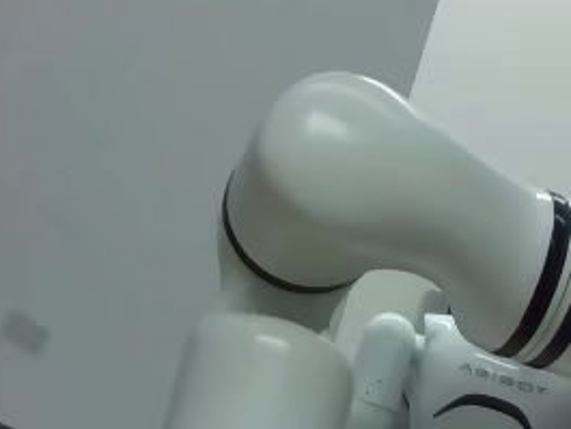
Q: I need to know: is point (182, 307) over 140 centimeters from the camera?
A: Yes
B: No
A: B
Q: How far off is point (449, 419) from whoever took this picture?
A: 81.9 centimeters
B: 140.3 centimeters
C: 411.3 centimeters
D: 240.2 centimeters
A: D
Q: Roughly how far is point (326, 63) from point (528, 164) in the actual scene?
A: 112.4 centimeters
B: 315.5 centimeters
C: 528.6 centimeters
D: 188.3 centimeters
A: D
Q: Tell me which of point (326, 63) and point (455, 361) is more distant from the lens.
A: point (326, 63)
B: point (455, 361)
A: B
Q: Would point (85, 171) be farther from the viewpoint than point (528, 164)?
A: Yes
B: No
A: B
